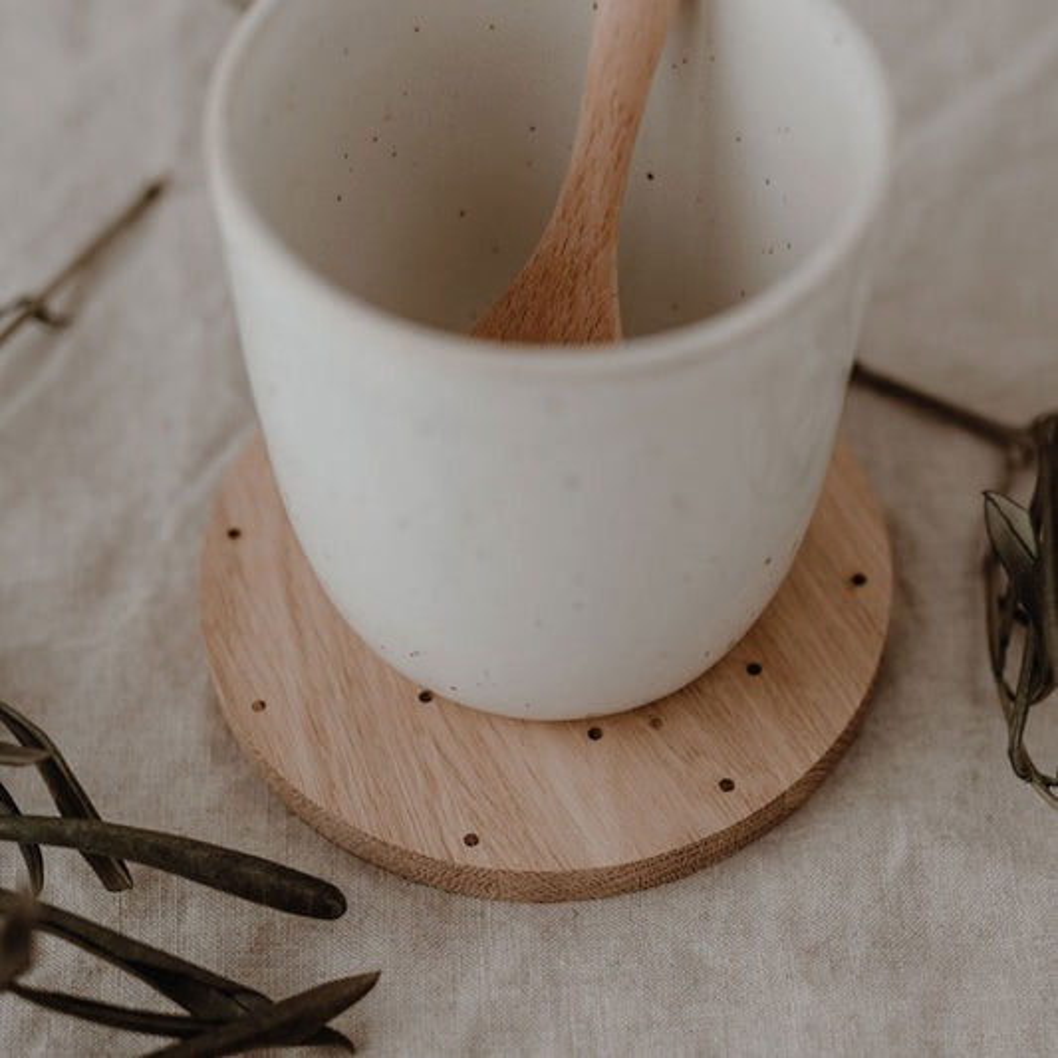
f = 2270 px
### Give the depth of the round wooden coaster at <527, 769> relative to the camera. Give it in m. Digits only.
0.320

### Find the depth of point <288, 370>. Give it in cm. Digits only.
27.3

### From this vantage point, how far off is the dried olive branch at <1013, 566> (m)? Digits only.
0.318

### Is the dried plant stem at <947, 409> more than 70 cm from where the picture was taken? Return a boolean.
False

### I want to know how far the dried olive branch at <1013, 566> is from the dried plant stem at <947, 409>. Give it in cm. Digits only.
6.5

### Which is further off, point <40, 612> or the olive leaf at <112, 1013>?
point <40, 612>

